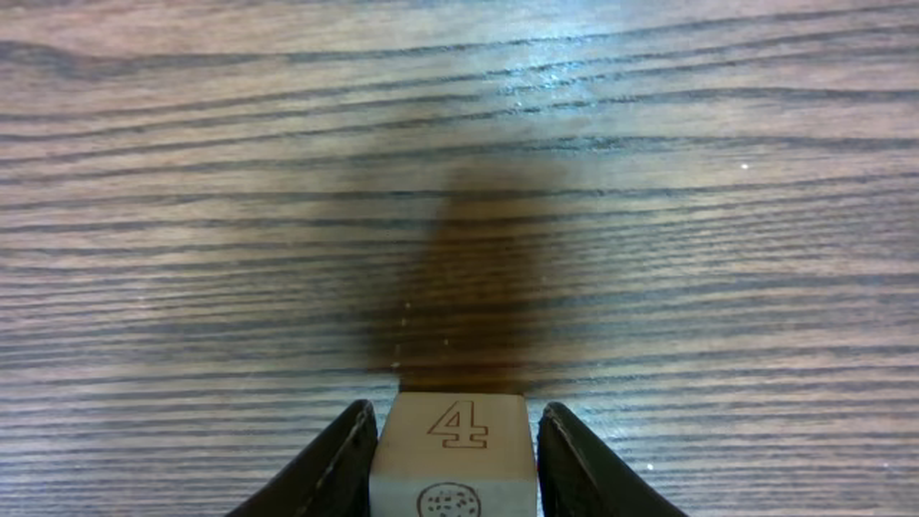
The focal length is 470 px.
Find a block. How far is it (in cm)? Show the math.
Position in the image: (454, 464)
Opposite edges: (375, 454), (533, 454)
Apparent size = 533 − 375 = 158 px
True size ≈ 2.9 cm
Distance = focal length × true size ÷ apparent size = 470 × 2.9 ÷ 158 = 8.6 cm
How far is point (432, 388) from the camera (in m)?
0.11
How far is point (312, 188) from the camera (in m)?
0.10
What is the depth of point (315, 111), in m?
0.10
